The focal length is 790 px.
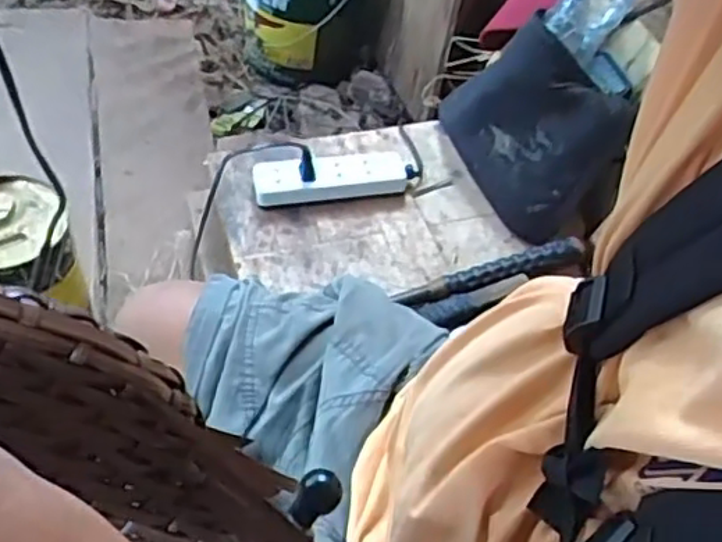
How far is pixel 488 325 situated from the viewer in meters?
0.45

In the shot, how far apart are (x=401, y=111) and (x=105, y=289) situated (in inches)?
31.65

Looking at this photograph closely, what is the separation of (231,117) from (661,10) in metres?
1.01

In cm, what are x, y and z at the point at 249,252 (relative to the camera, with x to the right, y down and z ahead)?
(-11.8, -2.0, 83.2)

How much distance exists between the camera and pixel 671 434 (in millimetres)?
263

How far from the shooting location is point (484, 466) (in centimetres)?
37.4

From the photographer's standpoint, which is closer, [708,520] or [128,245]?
[708,520]

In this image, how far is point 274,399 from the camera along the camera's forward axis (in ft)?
1.94

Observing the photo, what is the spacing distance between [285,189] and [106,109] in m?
0.78

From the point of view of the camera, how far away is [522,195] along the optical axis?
85.9 centimetres

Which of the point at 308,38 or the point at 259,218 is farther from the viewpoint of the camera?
the point at 308,38

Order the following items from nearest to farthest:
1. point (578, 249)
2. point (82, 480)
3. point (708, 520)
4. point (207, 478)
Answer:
point (708, 520)
point (82, 480)
point (207, 478)
point (578, 249)

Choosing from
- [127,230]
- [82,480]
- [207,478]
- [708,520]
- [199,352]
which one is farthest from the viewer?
[127,230]

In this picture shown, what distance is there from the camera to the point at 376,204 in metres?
0.89

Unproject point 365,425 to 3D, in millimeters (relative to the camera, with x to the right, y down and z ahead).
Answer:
(3, 108, 548)

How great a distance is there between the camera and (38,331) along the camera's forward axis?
10.17 inches

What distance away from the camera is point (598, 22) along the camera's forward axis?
888mm

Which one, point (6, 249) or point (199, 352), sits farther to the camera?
point (6, 249)

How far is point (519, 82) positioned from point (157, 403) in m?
0.63

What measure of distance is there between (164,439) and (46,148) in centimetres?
116.6

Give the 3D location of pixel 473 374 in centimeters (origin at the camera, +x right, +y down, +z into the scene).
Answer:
(6.0, 5.5, 41.7)

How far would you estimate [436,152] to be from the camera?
0.96 m

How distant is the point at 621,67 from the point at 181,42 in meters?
1.08
